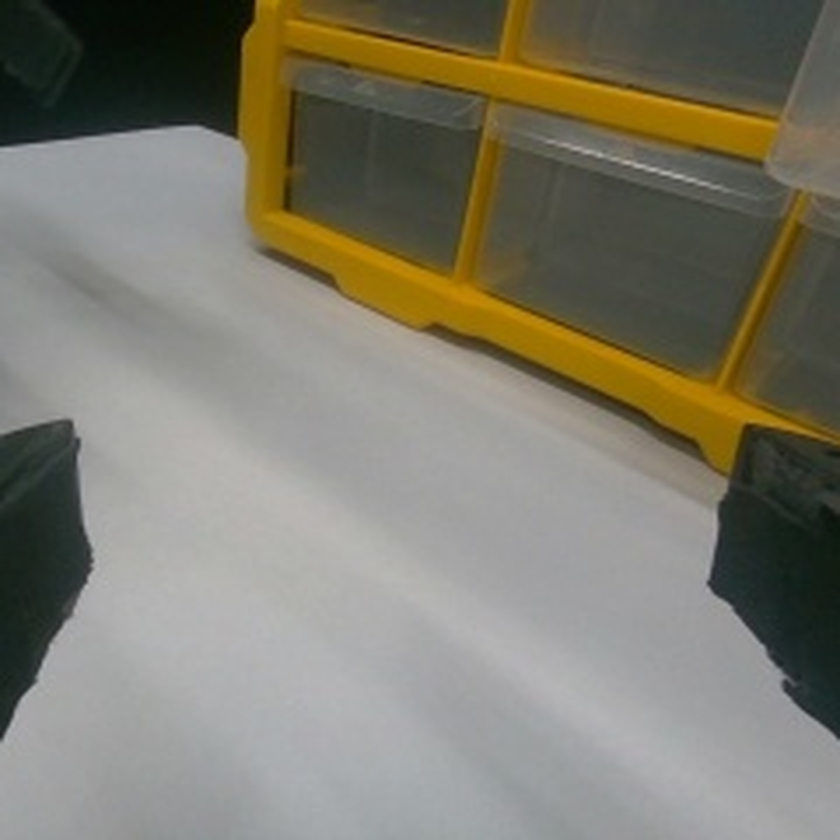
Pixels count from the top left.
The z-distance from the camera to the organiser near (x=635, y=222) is 0.289 m.
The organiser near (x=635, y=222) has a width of 0.107 m.
